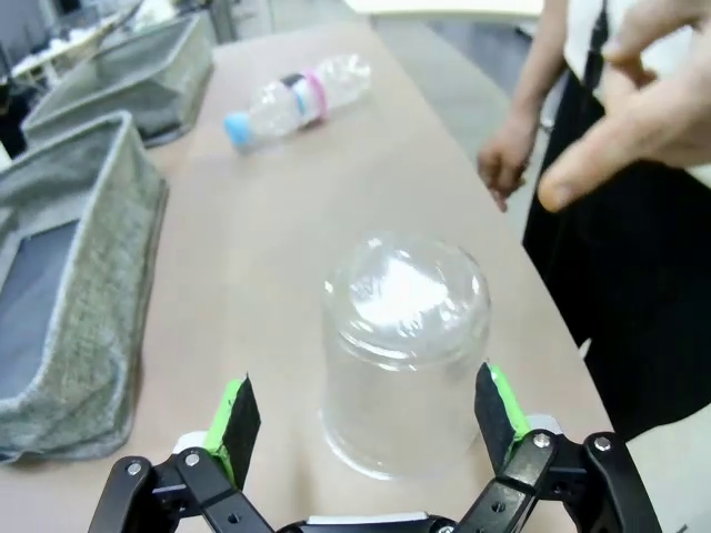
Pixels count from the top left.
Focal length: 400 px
The range from the camera to pixel column 519, row 260 is 27 cm.
The z-distance from the camera to pixel column 169, row 225 is 33 cm.
Pixel column 620, row 510 appears at a camera distance of 6 cm.
Pixel column 139, row 224 is at a depth of 29 cm.
